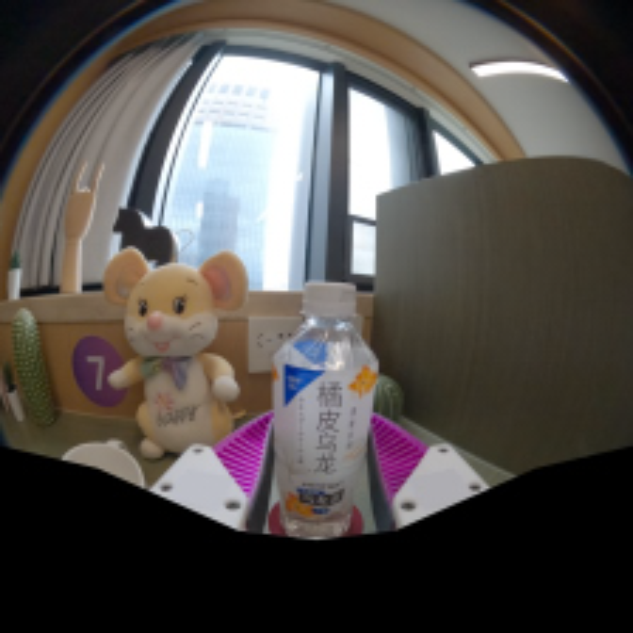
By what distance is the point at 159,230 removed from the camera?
329mm

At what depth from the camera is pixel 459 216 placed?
276 millimetres

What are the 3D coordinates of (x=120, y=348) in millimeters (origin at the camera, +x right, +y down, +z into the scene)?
(-293, 49, 276)

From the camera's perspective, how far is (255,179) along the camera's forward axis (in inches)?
36.56

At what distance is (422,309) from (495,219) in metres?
0.18

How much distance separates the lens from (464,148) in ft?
5.00

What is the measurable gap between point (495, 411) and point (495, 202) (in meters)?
0.26

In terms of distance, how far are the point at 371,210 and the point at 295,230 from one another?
40.2 cm

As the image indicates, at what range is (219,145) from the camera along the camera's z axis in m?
0.81

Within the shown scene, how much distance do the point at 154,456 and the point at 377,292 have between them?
444mm

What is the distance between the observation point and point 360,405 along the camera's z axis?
0.13m

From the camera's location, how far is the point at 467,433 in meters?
0.27

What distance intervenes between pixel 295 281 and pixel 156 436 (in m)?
0.94

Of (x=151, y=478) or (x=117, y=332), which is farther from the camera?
(x=117, y=332)

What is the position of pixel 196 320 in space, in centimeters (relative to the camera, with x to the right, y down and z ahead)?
(-12.9, 0.5, 24.2)

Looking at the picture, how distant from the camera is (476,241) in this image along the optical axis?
0.847 feet

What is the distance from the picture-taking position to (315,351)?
128 millimetres

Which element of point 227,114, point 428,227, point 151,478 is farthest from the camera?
point 227,114

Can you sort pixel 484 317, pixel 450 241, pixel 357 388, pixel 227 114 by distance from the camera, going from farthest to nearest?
pixel 227 114
pixel 450 241
pixel 484 317
pixel 357 388

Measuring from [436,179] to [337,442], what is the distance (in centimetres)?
36.6

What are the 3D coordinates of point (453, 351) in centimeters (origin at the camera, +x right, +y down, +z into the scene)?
(18.8, 5.0, 30.1)

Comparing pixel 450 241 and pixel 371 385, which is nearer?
pixel 371 385
